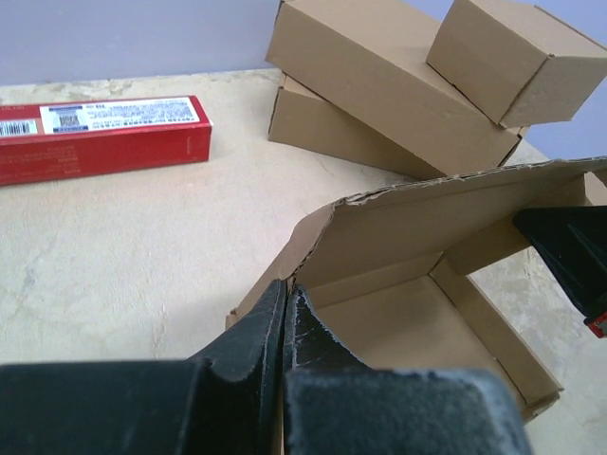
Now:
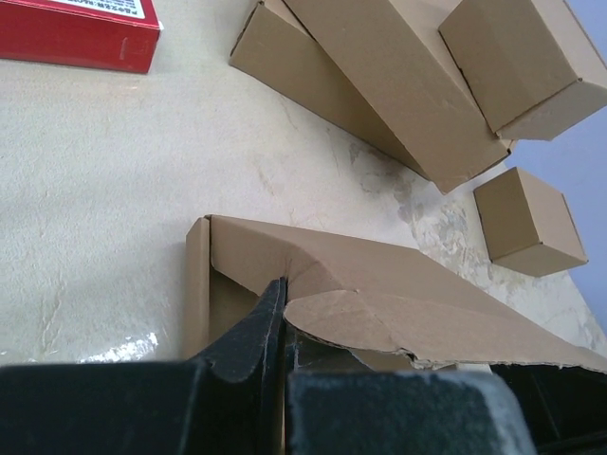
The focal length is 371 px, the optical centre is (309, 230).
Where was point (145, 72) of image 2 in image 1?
[206, 159]
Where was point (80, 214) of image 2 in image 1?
[172, 264]
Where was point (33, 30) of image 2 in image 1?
[131, 148]
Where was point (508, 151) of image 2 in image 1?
[519, 136]
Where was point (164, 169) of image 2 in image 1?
[229, 223]
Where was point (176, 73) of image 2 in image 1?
[229, 155]
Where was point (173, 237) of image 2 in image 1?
[242, 272]
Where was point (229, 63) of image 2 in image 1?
[269, 139]
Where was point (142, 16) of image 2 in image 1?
[198, 120]
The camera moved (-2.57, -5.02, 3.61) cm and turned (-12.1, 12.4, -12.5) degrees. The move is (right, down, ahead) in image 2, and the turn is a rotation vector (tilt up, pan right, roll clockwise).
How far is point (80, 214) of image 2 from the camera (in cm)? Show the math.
Same point in image 1: (172, 264)
Lens distortion: small
With the camera's turn undone = (172, 264) rotated by (12.1, -12.4, 12.5) degrees = (73, 141)
Parallax in y = 141 - 214 = -73 px
Pixels from centre = 141 - 230 = -89 px
Depth = (focal length * move down - pixels from centre * move ahead) / parallax = (371 * (-5.02) - (-89) * 3.61) / (-73) = (-1862.42 - (-321.29)) / (-73) = -1541.13 / (-73) = 21.1 cm
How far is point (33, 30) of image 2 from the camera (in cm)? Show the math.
Same point in image 1: (131, 148)
Lens distortion: small
With the camera's turn undone = (131, 148) rotated by (12.1, -12.4, 12.5) degrees = (34, -16)
Parallax in y = -16 - 30 = -46 px
Pixels from centre = -16 - 230 = -246 px
Depth = (focal length * move down - pixels from centre * move ahead) / parallax = (371 * (-5.02) - (-246) * 3.61) / (-46) = (-1862.42 - (-888.06)) / (-46) = -974.36 / (-46) = 21.2 cm
